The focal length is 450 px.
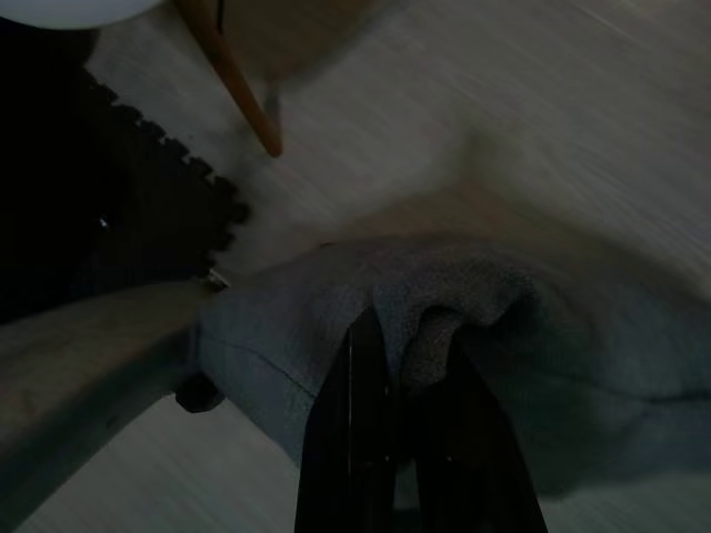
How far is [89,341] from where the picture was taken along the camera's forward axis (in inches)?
9.14

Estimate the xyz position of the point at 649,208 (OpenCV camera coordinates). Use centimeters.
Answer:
(34.0, -6.2, 52.4)

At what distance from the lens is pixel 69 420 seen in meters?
0.197

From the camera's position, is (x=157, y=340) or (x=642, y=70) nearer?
(x=157, y=340)

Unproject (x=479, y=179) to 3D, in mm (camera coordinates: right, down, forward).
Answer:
(157, -105, 579)

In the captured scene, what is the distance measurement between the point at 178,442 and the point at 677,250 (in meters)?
0.703

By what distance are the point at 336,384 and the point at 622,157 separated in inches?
22.55

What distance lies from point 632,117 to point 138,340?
57.5 cm

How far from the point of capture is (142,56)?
2.356 ft

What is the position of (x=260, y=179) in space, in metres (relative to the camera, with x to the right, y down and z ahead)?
(-0.140, -0.119, 0.655)

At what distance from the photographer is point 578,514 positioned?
1.696 feet

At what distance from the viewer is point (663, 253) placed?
0.517m

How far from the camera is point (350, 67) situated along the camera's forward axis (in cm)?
64.0

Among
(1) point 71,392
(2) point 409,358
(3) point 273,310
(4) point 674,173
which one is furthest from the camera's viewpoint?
(4) point 674,173

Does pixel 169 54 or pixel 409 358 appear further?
pixel 169 54

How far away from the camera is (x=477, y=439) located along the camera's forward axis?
7.2 centimetres

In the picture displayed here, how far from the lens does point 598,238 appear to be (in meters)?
0.535

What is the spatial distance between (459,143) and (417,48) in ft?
0.512

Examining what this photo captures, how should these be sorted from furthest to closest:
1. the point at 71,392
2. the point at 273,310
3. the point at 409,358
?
the point at 71,392
the point at 273,310
the point at 409,358

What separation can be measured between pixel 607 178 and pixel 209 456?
2.127 ft

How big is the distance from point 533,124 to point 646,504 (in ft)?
1.496

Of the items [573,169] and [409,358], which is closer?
[409,358]

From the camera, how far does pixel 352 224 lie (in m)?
0.618
